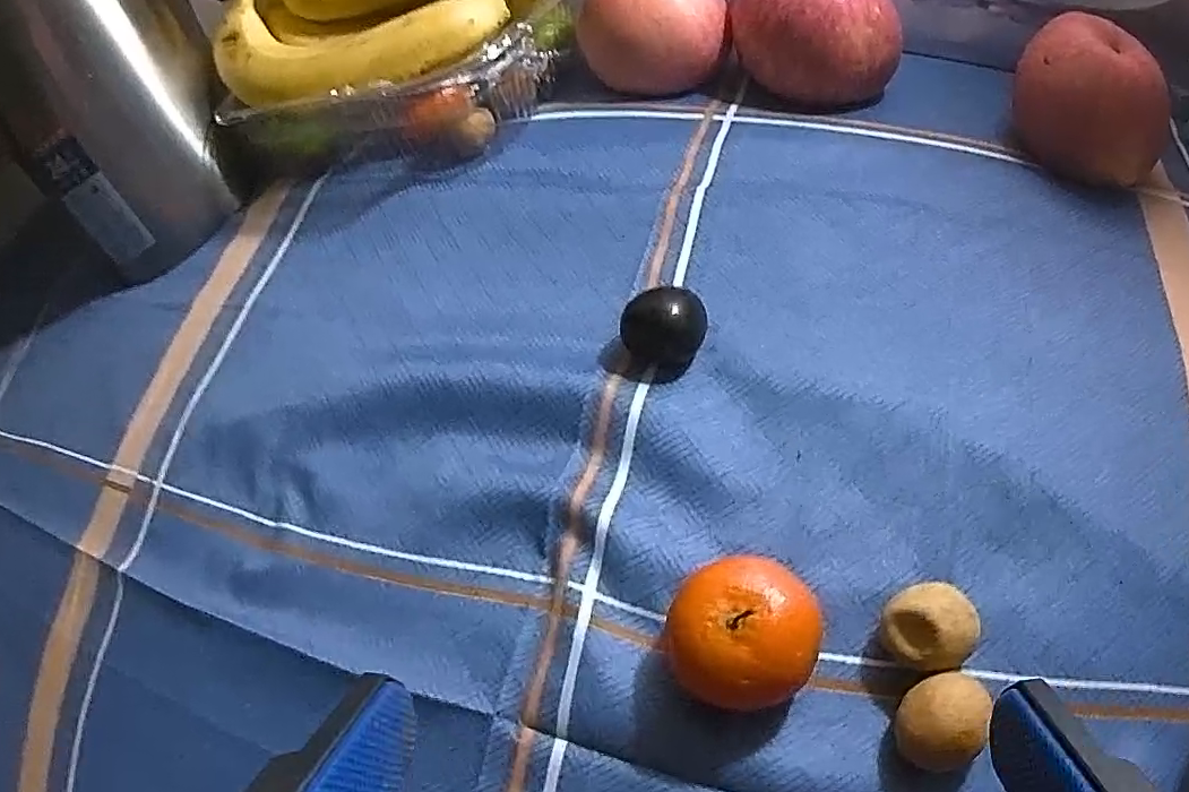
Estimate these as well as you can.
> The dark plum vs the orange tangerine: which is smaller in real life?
the dark plum
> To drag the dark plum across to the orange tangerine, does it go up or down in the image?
down
